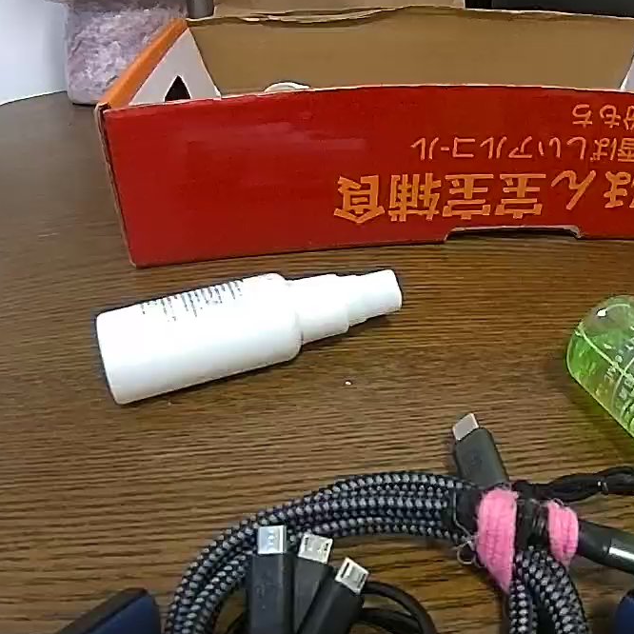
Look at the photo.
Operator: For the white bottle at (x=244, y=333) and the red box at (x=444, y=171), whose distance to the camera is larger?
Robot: Probably the red box.
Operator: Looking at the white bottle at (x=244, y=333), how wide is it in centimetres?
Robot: roughly 2.9 centimetres
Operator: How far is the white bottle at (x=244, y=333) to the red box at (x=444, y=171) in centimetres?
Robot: Around 11.3 centimetres.
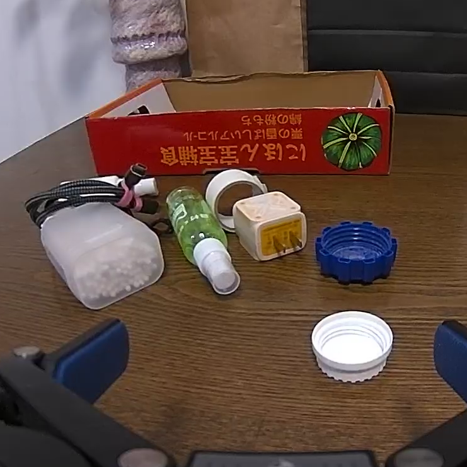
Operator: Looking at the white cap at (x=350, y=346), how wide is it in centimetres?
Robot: roughly 4.1 centimetres
